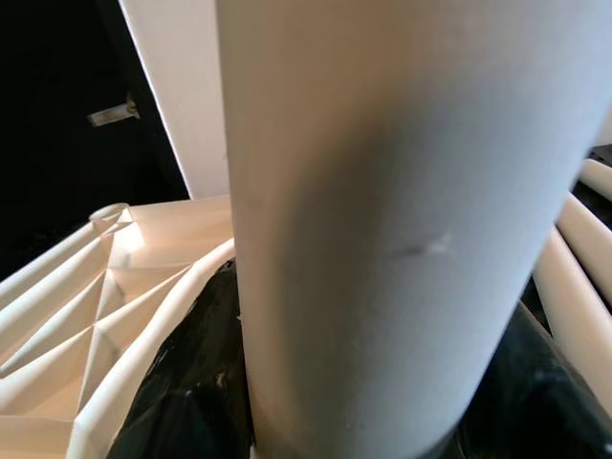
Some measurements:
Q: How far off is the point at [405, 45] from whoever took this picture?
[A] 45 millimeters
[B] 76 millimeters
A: A
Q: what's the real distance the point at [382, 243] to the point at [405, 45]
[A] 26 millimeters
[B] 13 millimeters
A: A
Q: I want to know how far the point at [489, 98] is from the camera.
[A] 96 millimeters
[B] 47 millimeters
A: B
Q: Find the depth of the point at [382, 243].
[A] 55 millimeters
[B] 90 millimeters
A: A
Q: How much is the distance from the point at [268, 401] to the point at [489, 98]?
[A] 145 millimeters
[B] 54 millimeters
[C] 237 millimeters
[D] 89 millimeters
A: B
